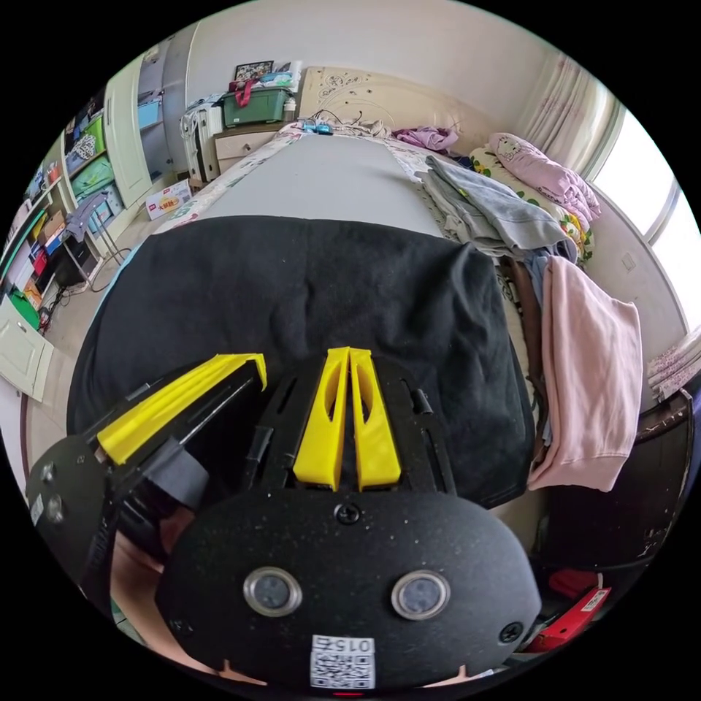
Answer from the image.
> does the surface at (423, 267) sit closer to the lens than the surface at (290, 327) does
No
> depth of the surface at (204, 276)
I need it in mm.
Around 196 millimeters
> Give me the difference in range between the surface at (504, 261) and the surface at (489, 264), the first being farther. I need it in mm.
Around 98 millimeters
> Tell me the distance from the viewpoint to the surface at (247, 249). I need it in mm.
Around 219 millimeters
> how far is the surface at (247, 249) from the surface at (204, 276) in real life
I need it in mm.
Around 62 millimeters
